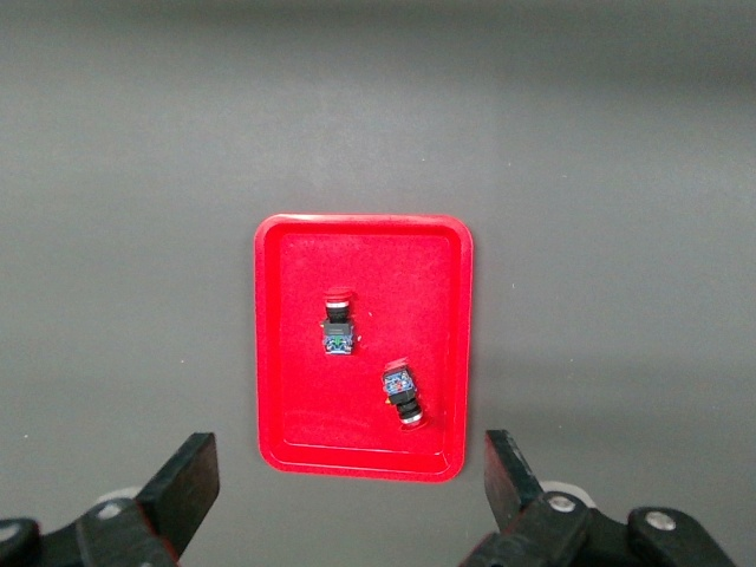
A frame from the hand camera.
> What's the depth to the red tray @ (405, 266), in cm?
It's about 57 centimeters away.
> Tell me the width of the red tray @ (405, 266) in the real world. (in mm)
It's about 268 millimeters across.
